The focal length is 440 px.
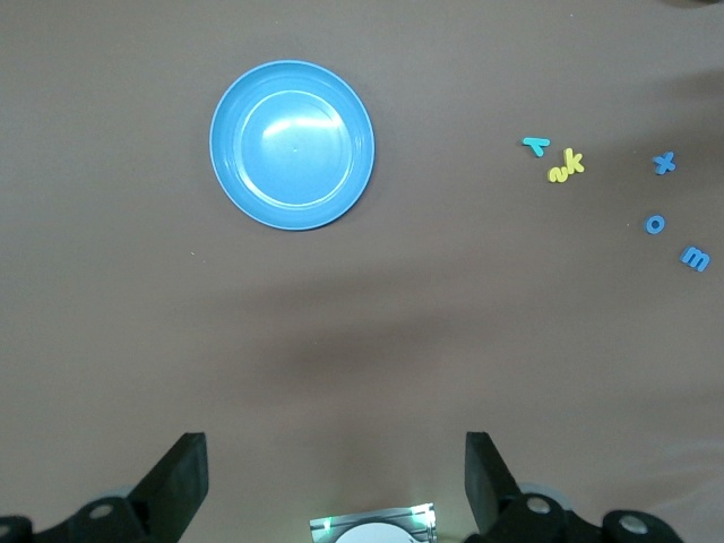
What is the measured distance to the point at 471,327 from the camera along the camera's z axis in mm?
613

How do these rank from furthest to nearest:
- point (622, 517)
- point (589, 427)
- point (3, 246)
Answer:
point (589, 427)
point (3, 246)
point (622, 517)

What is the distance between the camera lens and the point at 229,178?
1.759ft

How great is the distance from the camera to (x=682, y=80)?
0.554m

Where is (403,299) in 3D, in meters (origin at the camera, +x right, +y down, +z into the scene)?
(0.051, 0.031, 0.599)

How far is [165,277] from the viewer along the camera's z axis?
576 millimetres

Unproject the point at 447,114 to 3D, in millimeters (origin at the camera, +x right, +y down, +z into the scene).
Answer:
(103, -203, 549)

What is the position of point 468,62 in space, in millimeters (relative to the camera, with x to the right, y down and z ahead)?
(127, -263, 537)

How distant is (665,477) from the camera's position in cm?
68.5

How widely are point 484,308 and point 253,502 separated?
17.74 inches

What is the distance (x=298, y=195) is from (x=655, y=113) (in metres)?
0.473

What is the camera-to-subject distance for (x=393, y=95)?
541mm

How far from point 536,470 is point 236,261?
0.545 metres

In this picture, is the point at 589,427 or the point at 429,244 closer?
the point at 429,244

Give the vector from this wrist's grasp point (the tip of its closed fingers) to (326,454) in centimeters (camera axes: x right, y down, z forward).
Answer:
(-4.8, 20.0, 48.1)

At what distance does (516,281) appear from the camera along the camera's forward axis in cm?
60.2

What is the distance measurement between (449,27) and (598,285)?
39.5cm

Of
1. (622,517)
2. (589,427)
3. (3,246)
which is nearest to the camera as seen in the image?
(622,517)

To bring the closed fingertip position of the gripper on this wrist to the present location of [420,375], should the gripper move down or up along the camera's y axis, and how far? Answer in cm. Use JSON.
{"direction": "down", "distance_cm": 7.8}

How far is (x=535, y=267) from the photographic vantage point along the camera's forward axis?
0.599 m

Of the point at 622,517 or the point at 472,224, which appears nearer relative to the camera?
the point at 622,517

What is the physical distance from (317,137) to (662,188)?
0.464 meters

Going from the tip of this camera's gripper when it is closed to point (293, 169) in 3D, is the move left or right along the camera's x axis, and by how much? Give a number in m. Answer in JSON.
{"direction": "left", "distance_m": 0.080}

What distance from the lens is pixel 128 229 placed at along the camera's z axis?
1.838 ft

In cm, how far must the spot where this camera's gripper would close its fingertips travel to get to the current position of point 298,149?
44.4

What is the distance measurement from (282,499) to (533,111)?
0.652 m

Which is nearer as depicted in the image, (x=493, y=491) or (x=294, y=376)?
(x=493, y=491)
